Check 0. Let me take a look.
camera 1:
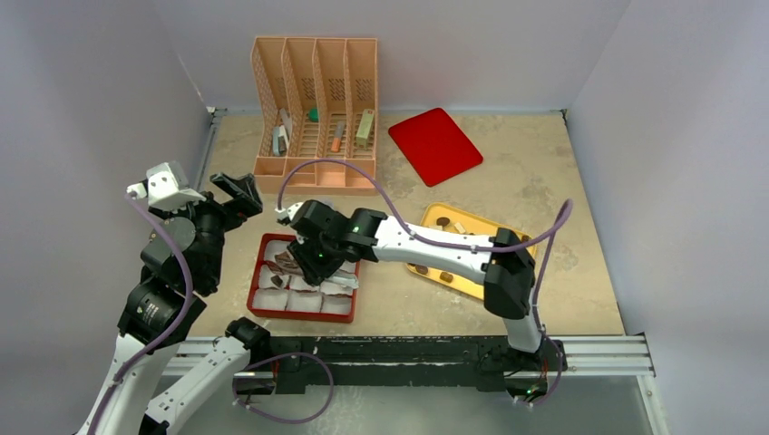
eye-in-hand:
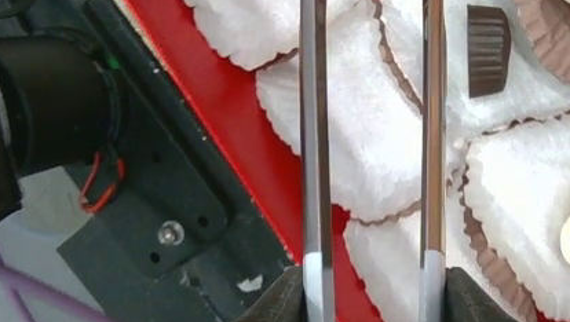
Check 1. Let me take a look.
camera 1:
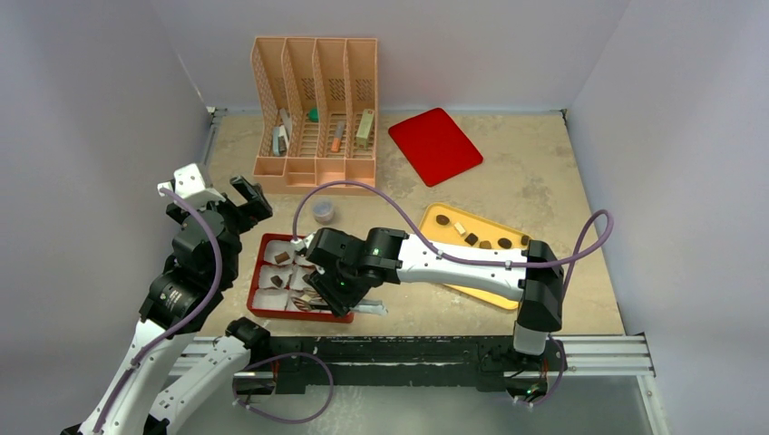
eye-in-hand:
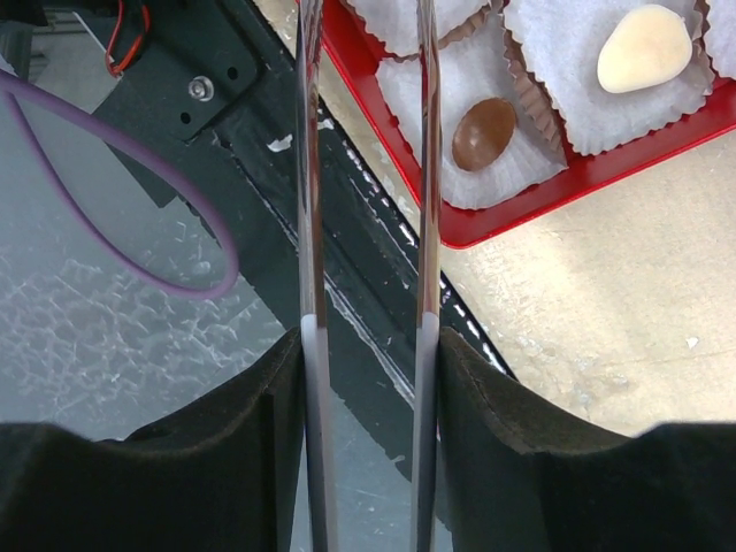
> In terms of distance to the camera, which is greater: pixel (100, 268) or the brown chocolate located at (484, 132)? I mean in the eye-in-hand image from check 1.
Pixel (100, 268) is further.
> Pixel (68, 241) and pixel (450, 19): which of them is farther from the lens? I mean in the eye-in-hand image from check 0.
The more distant is pixel (68, 241).
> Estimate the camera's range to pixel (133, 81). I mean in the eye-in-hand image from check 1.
Around 278 mm.
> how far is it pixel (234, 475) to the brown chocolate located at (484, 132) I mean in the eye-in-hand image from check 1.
Estimated: 201 mm.
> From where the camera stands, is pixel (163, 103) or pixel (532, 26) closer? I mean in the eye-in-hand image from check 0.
Pretty sure it's pixel (532, 26).
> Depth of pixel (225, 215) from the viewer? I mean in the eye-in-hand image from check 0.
310 mm, roughly.
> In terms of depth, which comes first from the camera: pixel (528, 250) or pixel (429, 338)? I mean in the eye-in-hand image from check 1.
It looks like pixel (429, 338) is nearer.
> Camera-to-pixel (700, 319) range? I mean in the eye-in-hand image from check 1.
Maybe 261 mm.
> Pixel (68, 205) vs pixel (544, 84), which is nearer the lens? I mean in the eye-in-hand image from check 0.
Pixel (544, 84) is in front.
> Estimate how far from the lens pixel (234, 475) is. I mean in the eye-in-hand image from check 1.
Around 66 mm.
